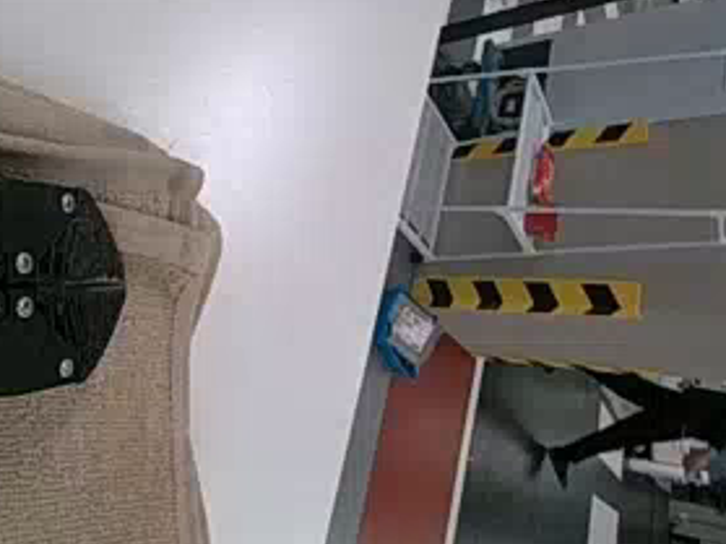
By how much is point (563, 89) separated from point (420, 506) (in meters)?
1.842

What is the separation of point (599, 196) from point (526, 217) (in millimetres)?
331

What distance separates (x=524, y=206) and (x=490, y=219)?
462 millimetres

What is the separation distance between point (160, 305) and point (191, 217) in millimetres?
43

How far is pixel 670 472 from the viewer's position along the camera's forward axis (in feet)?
25.331

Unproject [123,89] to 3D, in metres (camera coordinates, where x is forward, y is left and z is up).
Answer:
(0.240, 0.105, 0.080)

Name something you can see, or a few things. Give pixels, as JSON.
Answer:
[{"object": "towel", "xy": [53, 472]}]

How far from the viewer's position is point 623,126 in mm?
2109

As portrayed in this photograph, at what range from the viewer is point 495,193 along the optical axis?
7.319 feet

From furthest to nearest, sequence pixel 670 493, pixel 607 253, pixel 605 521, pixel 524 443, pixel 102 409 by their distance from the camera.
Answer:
pixel 670 493 → pixel 605 521 → pixel 524 443 → pixel 607 253 → pixel 102 409

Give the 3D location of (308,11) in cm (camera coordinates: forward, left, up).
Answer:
(35.0, 3.5, 16.1)

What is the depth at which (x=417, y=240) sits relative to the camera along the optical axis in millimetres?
2132

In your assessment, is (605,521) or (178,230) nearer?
(178,230)

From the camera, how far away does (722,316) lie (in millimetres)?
1757

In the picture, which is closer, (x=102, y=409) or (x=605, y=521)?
(x=102, y=409)

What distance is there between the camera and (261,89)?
0.316 metres

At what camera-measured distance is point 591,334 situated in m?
2.138

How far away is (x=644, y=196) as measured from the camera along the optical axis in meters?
1.975
